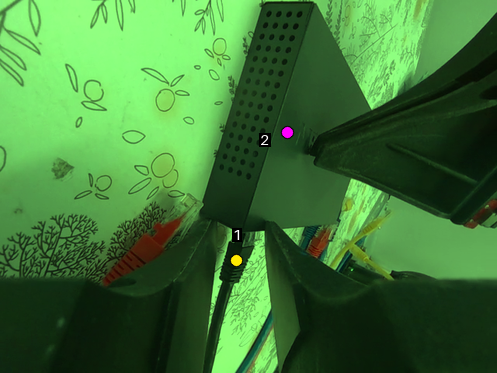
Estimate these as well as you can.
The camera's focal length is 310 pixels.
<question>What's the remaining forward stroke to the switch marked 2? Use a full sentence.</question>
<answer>Only counting the approach direction, the switch marked 2 is forward of the fingertip plane by 2.6 cm.</answer>
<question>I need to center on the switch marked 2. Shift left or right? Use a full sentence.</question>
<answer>For alignment with the switch marked 2, the direction of travel is right.</answer>
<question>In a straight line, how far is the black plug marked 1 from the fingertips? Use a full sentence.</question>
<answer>The separation between the fingertips and the black plug marked 1 measures 1.9 cm.</answer>
